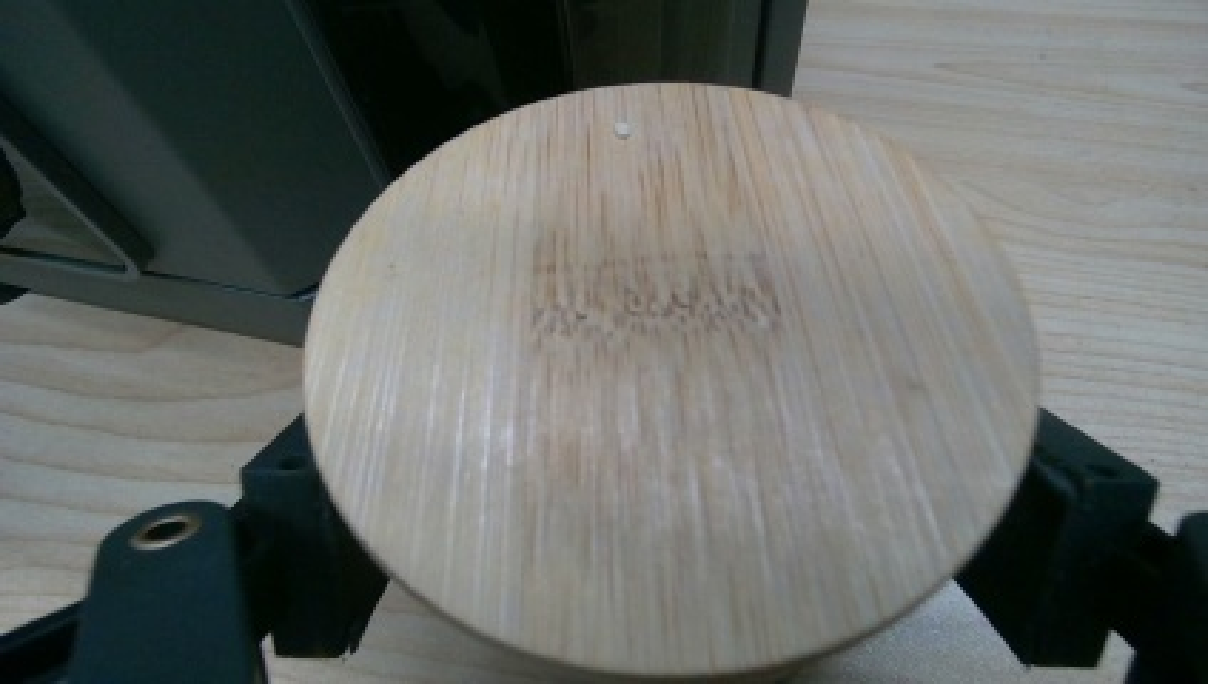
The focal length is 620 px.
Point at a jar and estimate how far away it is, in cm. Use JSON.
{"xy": [670, 380], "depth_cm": 5.1}
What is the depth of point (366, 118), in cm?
11.0
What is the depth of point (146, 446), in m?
0.153
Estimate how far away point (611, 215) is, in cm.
6.0
